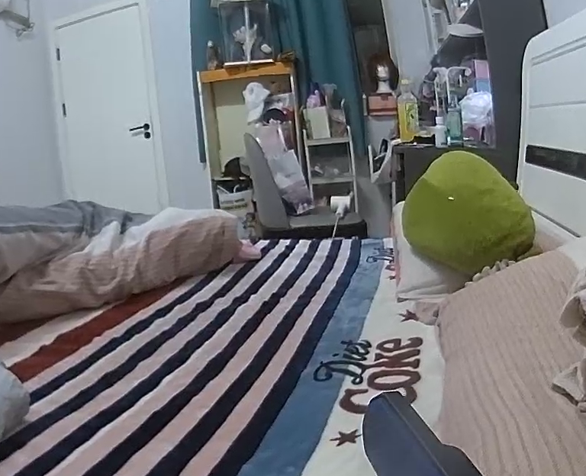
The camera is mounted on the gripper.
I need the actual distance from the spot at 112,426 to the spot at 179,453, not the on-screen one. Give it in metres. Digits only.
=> 0.12
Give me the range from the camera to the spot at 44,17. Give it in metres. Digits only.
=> 3.33
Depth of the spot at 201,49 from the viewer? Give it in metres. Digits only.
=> 3.08
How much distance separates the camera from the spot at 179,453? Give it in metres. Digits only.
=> 0.50
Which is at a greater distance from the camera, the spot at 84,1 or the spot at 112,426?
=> spot at 84,1
